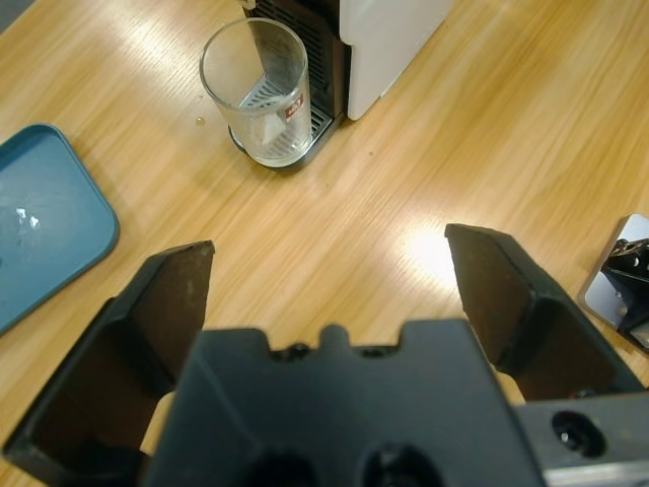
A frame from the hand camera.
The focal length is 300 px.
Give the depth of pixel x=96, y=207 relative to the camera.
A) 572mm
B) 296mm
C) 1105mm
B
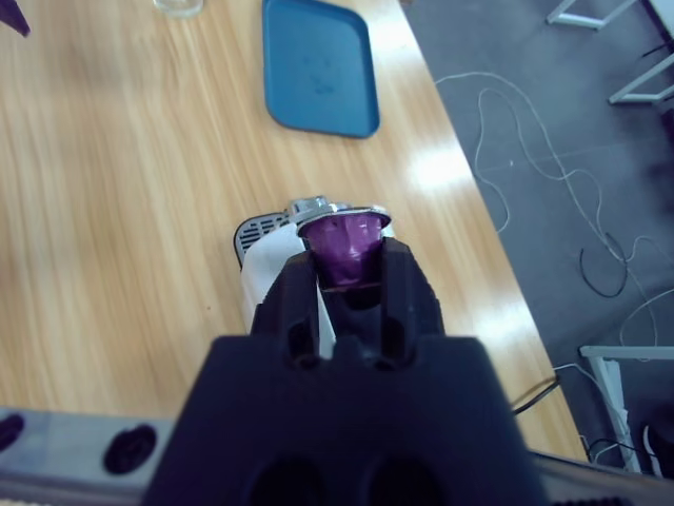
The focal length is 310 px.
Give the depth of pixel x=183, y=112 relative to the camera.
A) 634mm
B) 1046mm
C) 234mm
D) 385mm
D
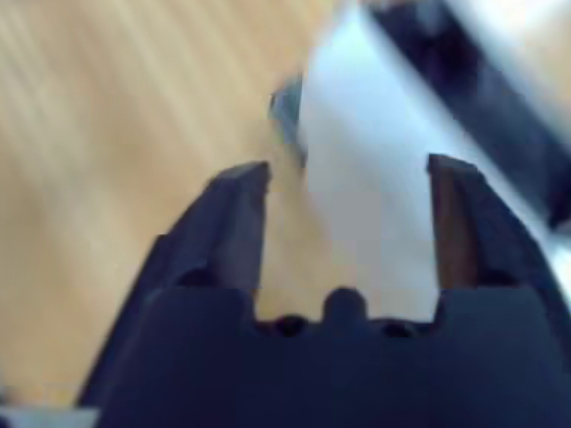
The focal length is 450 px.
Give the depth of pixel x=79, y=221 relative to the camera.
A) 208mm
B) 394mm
B
